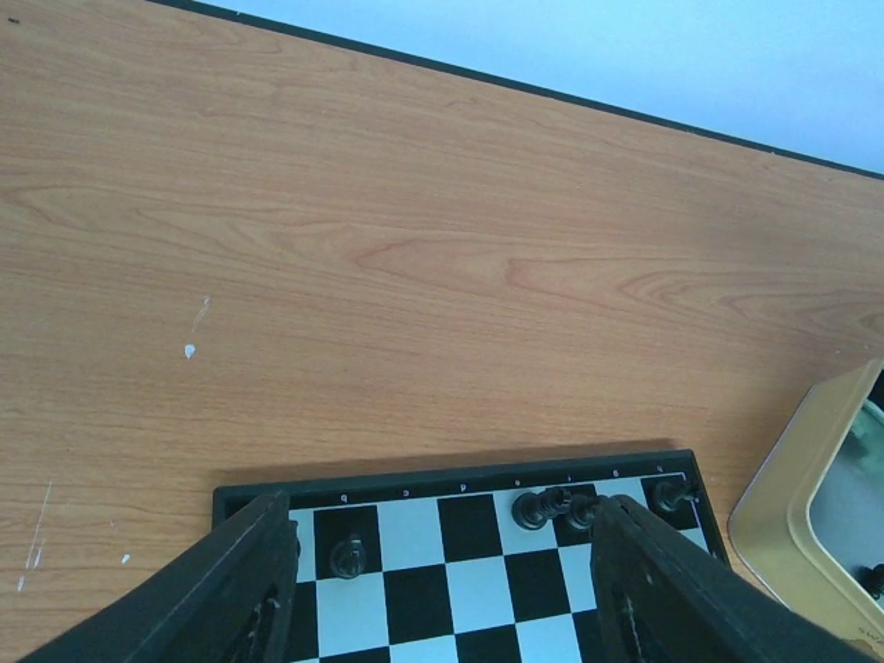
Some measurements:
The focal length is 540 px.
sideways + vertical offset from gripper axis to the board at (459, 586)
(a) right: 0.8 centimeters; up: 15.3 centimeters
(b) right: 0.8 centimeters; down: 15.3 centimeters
b
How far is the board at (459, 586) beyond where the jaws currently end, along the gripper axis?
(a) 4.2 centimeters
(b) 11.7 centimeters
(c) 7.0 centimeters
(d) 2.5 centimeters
b
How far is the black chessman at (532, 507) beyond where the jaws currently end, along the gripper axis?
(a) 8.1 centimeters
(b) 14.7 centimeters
b
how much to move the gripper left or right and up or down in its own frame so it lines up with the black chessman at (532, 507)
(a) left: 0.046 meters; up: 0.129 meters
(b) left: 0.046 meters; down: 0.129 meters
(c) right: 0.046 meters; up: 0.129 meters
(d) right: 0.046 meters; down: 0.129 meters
d
